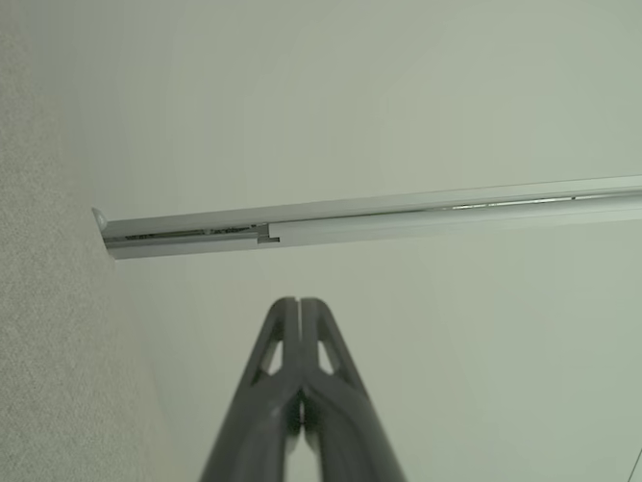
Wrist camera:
1. Compute the depth of the spot at pixel x=111, y=331 in camera coordinates. Round it. Don't use digits.
thirty-nine centimetres
2. depth from camera for the spot at pixel x=428, y=14
Round it. Don't use digits.
sixty-four centimetres
3. Is the spot at pixel x=620, y=383 more in the foreground than the spot at pixel x=37, y=110? Yes or no?
no
